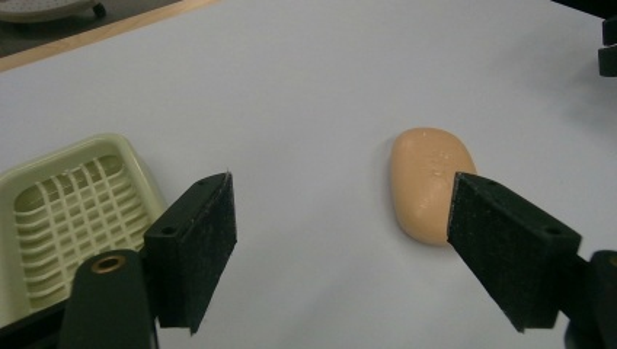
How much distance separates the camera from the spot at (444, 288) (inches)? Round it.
Approx. 7 inches.

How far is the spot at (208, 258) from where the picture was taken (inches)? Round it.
Approx. 3 inches.

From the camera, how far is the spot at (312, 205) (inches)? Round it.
Approx. 9 inches.

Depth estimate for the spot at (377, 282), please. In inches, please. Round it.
Approx. 7 inches.

